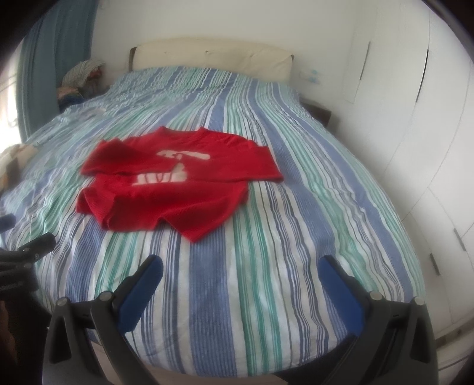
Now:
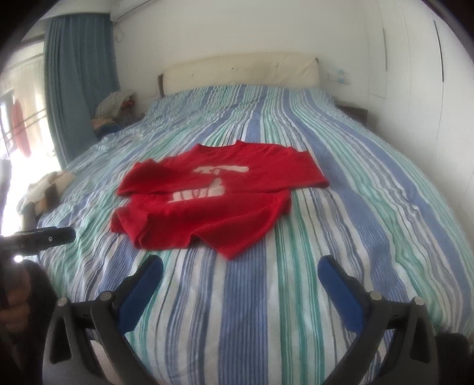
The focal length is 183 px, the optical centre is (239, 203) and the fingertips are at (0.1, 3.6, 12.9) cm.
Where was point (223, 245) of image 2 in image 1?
[188, 229]
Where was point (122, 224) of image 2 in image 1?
[89, 205]
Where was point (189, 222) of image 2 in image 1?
[154, 206]
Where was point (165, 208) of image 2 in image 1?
[132, 191]
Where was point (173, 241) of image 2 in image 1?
[140, 224]
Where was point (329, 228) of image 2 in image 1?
[281, 219]
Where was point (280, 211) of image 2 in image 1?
[239, 201]
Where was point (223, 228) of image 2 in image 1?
[187, 214]
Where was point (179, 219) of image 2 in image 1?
[145, 203]
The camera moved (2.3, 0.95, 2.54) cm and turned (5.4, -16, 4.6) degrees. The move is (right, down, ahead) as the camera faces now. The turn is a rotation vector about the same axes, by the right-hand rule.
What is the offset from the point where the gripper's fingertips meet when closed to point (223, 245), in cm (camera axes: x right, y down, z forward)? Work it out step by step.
Match in image 1: (188, 229)
Lens distortion: too large to triangulate
Depth ≈ 23.7 cm
Right of the camera = (x − centre x) × depth ÷ focal length = (223 − 239) × 23.7 ÷ 183 = -2.1 cm
Down from the camera = (y − centre y) × depth ÷ focal length = (245 − 203) × 23.7 ÷ 183 = 5.4 cm
From the fingertips = (right, down, depth) − fingertips = (-2.1, 5.4, 23.7) − (0.1, 3.6, 12.9) = (-2.2, 1.8, 10.8) cm
If I closed now, would that point be between the fingertips? no
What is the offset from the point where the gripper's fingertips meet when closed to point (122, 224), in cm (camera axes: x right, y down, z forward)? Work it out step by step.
Match in image 1: (89, 205)
Lens distortion: too large to triangulate
Depth ≈ 28.1 cm
Right of the camera ≈ -21.2 cm
Down from the camera ≈ 3.7 cm
From the fingertips = (right, down, depth) − fingertips = (-21.2, 3.7, 28.1) − (0.1, 3.6, 12.9) = (-21.3, 0.1, 15.2) cm
If I closed now, would that point be between the fingertips? no
